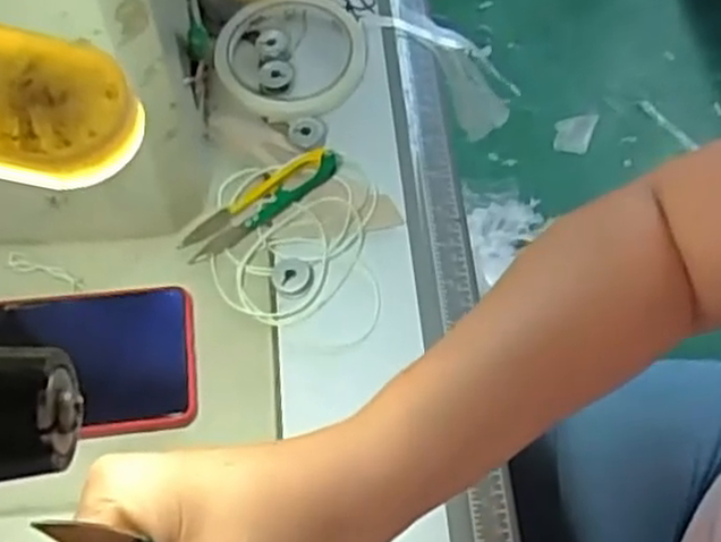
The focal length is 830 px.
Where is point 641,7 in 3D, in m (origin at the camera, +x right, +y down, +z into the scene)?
(0.490, -0.460, 1.439)

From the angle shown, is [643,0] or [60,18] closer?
[60,18]

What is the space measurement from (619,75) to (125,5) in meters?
1.19

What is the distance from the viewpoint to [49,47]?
0.643 ft

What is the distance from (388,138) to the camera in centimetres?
50.9

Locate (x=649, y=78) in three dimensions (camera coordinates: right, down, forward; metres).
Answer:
(0.486, -0.324, 1.383)

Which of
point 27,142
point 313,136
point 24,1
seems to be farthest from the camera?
point 313,136

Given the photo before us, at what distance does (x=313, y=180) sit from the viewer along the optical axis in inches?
19.66

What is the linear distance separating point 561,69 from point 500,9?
0.20 m

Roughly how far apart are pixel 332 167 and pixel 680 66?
42.41 inches

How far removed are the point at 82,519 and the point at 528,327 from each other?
0.584 feet

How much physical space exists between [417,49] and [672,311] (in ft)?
0.89

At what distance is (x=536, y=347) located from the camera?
33.1cm

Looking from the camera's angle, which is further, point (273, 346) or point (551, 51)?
point (551, 51)

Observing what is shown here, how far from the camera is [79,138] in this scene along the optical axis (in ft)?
0.61

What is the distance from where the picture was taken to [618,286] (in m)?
0.35

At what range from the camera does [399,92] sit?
1.740 feet

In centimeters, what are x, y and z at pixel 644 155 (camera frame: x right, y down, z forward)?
(46.7, -18.9, 134.6)

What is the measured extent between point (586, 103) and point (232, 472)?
49.67 inches

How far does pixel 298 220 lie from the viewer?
49.3 centimetres

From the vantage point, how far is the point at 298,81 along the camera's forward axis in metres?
0.54

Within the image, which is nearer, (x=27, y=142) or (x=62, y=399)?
(x=62, y=399)

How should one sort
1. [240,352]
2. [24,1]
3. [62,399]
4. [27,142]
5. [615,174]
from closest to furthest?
1. [62,399]
2. [27,142]
3. [24,1]
4. [240,352]
5. [615,174]
